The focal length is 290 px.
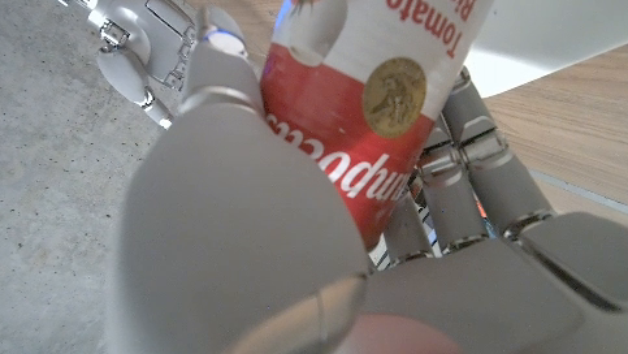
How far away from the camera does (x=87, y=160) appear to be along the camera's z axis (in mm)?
795

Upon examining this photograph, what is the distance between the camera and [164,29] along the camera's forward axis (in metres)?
0.37

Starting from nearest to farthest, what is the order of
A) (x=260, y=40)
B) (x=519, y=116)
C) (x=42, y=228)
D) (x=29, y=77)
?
(x=519, y=116) → (x=260, y=40) → (x=29, y=77) → (x=42, y=228)

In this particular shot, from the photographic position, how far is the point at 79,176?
0.80 m

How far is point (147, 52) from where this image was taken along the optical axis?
0.37 meters

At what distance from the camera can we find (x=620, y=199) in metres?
0.24

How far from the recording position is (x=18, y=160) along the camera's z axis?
728mm

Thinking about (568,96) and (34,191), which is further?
(34,191)

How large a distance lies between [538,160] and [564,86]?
12.4cm

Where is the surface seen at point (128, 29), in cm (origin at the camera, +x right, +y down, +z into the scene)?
(-21.7, -15.9, 36.2)

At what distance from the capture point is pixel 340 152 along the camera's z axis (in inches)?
3.35

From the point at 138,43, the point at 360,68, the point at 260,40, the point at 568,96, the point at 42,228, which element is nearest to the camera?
the point at 360,68

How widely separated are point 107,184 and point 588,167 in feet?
3.29

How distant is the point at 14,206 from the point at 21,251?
11.8cm

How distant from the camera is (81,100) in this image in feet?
2.46

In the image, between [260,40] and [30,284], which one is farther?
[30,284]

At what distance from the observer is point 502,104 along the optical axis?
0.23m

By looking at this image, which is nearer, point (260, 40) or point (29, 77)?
point (260, 40)

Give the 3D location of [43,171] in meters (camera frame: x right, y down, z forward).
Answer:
(-0.657, -0.011, 0.757)

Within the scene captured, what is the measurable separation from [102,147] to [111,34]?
55.9 centimetres

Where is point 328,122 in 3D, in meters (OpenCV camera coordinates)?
(0.004, -0.014, 0.083)

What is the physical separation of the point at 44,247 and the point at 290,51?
1.03 meters

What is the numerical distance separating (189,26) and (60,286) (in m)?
0.86
